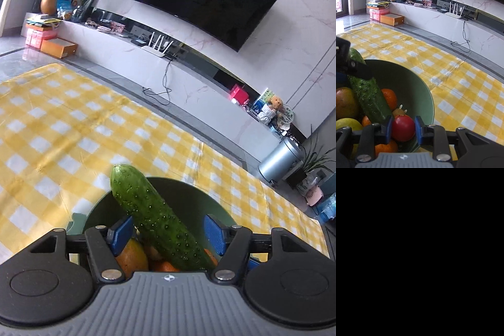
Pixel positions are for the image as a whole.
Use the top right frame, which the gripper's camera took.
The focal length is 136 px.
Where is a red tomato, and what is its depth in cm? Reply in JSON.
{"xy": [403, 127], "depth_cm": 18.9}
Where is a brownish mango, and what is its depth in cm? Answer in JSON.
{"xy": [342, 103], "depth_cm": 19.8}
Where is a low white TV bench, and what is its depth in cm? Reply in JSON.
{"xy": [469, 32], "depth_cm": 134.2}
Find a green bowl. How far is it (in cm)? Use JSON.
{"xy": [420, 80], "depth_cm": 21.5}
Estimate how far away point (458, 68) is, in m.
0.393
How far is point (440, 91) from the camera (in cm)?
31.6
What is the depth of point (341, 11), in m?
2.171
